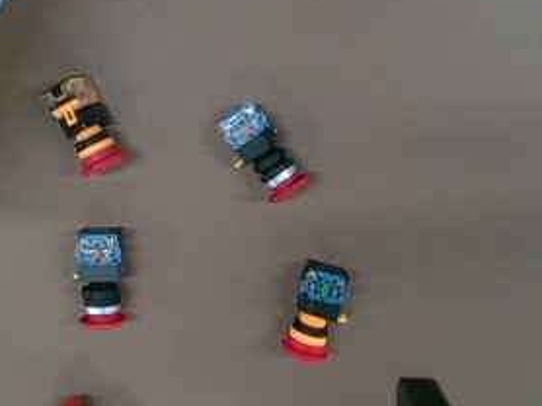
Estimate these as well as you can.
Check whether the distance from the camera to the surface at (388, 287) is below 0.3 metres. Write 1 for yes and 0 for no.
0
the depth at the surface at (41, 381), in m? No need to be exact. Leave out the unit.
0.64
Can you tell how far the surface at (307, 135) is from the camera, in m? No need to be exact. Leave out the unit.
0.61
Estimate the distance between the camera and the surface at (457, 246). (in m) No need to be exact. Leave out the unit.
0.63
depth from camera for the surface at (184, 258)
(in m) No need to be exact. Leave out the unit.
0.63
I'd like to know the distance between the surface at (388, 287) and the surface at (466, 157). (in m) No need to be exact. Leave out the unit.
0.12
